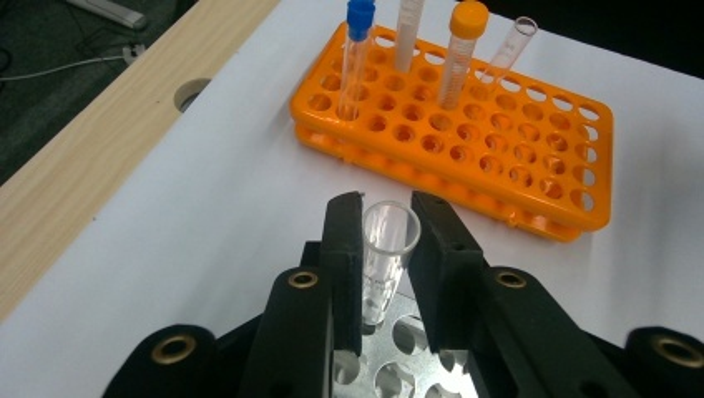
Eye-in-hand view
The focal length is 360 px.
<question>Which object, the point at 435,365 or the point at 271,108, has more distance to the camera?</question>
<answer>The point at 271,108.</answer>
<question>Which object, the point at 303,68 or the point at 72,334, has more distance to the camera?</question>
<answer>The point at 303,68.</answer>
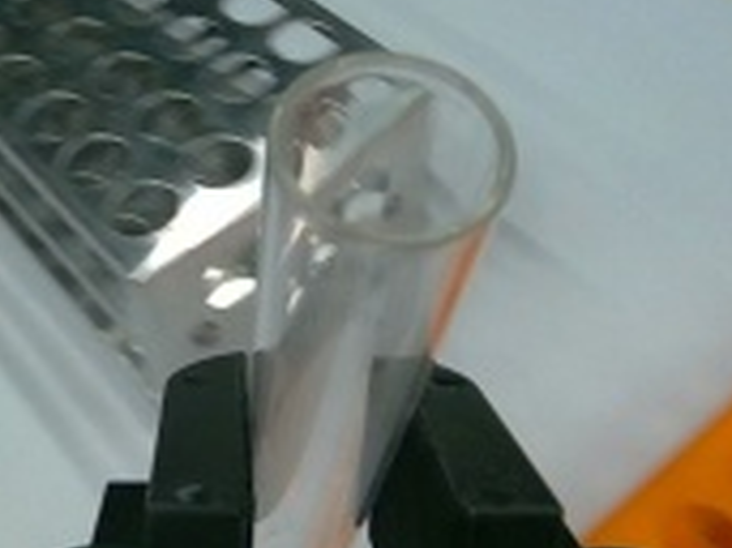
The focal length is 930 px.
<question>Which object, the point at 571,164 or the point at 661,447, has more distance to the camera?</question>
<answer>The point at 571,164.</answer>
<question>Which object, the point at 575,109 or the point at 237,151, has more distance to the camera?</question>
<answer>The point at 575,109.</answer>
